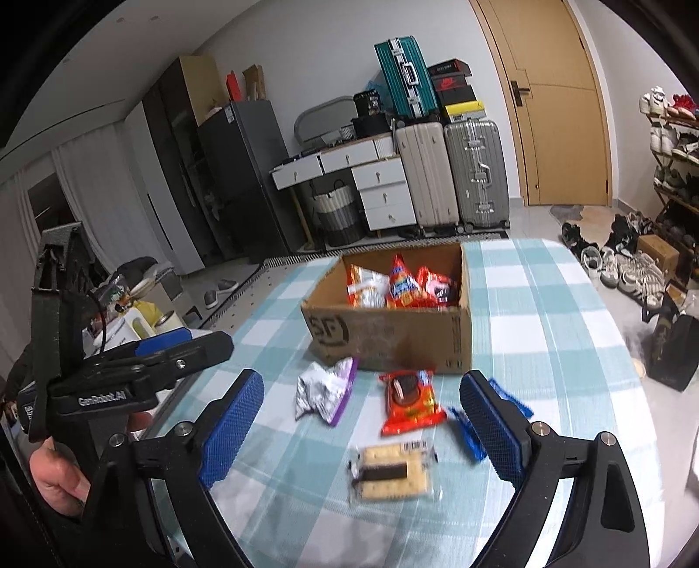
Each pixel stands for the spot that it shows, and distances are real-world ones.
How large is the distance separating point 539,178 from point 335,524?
2417mm

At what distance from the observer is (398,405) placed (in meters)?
0.266

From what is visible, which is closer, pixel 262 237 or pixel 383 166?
pixel 383 166

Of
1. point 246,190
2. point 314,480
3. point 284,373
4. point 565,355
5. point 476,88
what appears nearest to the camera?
point 314,480

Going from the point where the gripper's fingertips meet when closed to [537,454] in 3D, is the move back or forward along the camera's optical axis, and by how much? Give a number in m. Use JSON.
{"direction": "back", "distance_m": 0.071}

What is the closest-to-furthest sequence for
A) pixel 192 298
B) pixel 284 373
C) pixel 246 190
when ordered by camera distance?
1. pixel 284 373
2. pixel 246 190
3. pixel 192 298

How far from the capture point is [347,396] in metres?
0.304

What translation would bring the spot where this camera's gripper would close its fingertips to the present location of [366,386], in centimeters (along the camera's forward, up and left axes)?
(20.3, -7.0, -0.4)

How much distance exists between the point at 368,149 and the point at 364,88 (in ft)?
2.266

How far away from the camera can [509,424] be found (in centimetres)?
7.2

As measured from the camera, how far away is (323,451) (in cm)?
26.7

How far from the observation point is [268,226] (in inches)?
82.72

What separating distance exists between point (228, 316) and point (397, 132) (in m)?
1.627

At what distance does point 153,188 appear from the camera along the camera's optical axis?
2.242 meters

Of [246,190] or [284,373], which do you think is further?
[246,190]

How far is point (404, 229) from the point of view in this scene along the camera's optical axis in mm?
1866

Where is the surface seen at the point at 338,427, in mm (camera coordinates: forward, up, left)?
(290, -145, 28)

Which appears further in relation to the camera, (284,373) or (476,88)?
(476,88)

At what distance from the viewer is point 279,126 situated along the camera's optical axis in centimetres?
199.2

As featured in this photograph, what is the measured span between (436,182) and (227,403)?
5.757ft

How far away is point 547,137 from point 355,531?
2451 millimetres

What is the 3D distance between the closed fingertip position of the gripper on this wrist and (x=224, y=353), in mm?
87

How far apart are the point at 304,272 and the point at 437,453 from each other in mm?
566

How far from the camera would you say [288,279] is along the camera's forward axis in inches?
27.15

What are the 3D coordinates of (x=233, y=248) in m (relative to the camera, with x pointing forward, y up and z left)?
(2.481, 0.561, 1.319)

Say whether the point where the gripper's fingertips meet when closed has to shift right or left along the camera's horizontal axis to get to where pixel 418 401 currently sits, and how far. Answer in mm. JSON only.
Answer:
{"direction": "right", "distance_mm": 57}

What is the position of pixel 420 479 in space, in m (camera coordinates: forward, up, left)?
(0.202, -0.160, -0.052)
